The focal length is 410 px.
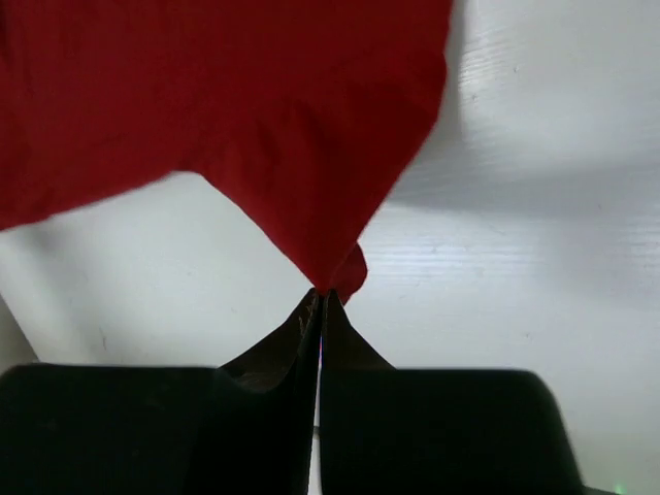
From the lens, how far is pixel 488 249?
23.3cm

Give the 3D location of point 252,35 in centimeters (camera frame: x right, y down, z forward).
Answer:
(-5.2, -12.5, 24.0)

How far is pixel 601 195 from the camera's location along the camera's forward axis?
194mm

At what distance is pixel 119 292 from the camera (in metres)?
0.47

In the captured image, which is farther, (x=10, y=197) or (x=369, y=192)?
(x=10, y=197)

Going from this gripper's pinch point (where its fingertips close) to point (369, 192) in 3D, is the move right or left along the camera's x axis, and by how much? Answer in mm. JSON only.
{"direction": "right", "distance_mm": 24}

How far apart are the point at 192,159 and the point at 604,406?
0.32 metres

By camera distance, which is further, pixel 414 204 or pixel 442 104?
pixel 414 204

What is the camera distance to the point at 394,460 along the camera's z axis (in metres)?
0.03

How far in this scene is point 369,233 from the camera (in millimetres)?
267

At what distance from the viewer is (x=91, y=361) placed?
1.953 feet

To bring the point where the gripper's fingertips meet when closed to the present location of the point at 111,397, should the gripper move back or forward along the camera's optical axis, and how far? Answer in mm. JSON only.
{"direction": "back", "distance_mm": 117}

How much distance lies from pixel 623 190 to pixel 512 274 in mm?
70

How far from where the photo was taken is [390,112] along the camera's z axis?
0.23 meters

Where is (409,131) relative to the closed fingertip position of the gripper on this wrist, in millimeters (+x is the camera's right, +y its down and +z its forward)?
(45, -82, 76)

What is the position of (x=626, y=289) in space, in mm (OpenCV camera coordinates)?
(148, 23, 206)

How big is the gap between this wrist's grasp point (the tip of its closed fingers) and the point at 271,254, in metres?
0.18

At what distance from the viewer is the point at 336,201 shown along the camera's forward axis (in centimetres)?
23.8

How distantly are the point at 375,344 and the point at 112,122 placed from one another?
0.931ft

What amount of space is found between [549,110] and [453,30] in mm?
60

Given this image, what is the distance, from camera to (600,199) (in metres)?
0.20

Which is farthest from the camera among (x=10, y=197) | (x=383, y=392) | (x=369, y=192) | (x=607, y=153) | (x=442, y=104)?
(x=10, y=197)

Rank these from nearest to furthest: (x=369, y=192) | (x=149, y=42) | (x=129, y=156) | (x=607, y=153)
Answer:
1. (x=607, y=153)
2. (x=369, y=192)
3. (x=149, y=42)
4. (x=129, y=156)

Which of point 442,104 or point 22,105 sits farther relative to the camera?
point 22,105

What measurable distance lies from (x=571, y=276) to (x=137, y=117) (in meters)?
0.33

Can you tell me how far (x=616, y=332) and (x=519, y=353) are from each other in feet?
0.18

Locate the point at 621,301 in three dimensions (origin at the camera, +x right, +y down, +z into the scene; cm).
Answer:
(14.8, 3.0, 21.0)
